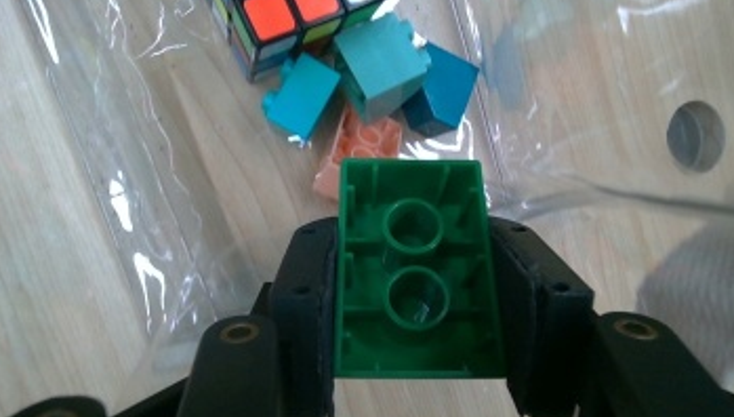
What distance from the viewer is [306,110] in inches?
7.56

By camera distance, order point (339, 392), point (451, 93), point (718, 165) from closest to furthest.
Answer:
point (451, 93)
point (339, 392)
point (718, 165)

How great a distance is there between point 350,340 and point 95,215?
16.4 centimetres

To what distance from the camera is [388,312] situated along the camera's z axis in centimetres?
8.6

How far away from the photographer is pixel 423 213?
0.10 m

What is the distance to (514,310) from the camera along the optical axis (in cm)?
8.1

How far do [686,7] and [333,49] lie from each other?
0.801 ft

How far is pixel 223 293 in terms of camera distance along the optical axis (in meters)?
0.22

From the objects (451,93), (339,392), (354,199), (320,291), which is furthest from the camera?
(339,392)

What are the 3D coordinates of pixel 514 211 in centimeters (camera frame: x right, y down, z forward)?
(8.3, 0.2, 25.7)

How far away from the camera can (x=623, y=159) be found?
0.28 metres

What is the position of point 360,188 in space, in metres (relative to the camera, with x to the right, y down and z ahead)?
(-0.001, -0.005, 0.110)

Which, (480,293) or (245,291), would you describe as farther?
(245,291)

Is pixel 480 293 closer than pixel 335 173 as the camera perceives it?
Yes

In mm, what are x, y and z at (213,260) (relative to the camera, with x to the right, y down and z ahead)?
(-72, 24, 215)

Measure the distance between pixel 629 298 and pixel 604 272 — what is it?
1.05 inches

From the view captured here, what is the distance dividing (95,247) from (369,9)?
0.507 ft

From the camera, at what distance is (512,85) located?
0.26 meters

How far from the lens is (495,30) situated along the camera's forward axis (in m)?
0.25

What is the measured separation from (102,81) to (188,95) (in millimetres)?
35

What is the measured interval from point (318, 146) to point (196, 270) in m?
0.08

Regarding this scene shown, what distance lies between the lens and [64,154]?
0.20 m

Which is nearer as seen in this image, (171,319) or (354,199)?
(354,199)
